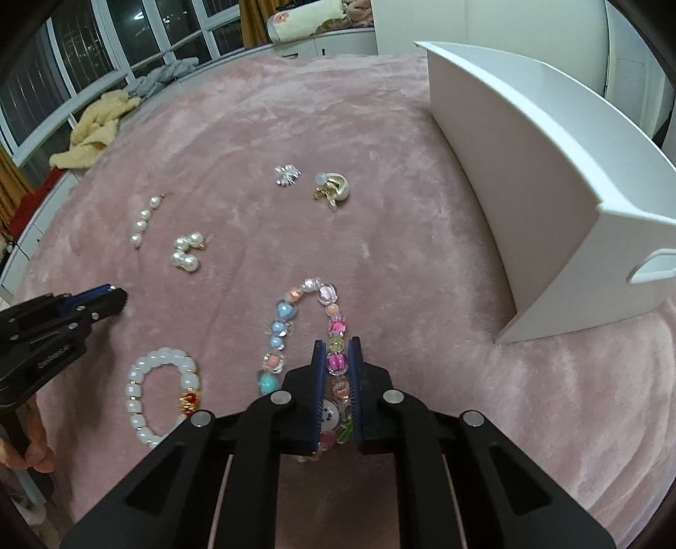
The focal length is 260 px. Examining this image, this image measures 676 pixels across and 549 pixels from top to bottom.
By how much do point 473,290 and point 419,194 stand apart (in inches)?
3.14

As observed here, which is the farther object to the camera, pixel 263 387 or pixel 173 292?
pixel 173 292

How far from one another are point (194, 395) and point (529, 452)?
7.11 inches

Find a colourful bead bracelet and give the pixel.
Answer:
[281, 313]

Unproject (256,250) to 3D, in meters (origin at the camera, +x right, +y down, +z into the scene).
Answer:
(-0.054, -0.020, 0.167)

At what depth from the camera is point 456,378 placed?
110 millimetres

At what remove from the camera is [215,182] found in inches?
7.95

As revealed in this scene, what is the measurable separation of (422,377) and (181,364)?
0.133m

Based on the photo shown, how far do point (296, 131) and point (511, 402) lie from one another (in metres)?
0.293

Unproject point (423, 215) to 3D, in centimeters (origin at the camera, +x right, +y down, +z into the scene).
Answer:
(5.6, -4.3, 16.1)

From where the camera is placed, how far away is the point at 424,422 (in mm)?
63

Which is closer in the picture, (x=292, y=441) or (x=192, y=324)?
(x=292, y=441)

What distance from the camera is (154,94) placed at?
1.086 m

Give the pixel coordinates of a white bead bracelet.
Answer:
(163, 393)

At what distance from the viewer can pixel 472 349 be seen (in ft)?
0.381

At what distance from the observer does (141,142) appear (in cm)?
25.5

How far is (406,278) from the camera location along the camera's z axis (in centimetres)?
14.0

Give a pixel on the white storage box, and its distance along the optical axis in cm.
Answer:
[528, 169], 7.9 cm

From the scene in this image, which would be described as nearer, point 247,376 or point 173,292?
point 247,376

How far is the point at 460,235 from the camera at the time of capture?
0.496ft
